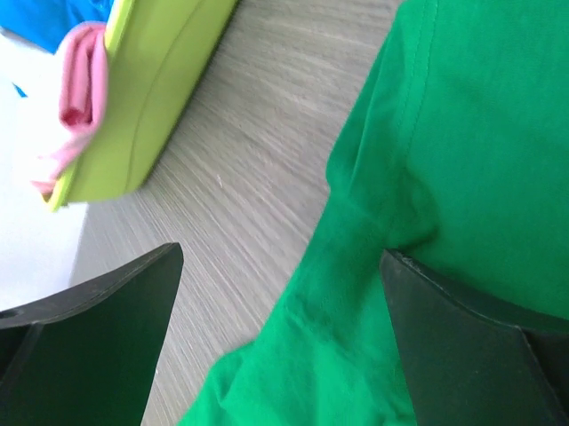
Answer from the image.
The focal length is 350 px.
forward reach from the fingertips to the green cloth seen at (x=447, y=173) - 0.3 inches
the green cloth left or right of hand - Right
